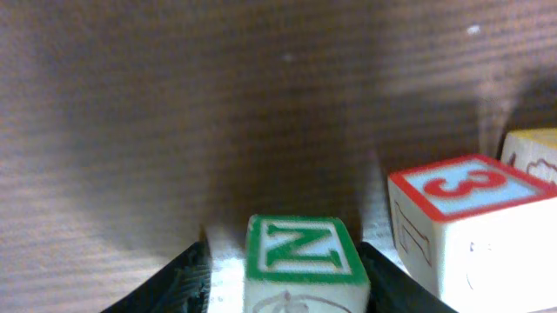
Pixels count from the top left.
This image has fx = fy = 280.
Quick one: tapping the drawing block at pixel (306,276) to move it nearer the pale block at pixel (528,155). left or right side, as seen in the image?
Left.
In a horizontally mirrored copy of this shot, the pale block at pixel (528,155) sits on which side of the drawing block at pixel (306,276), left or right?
Left.
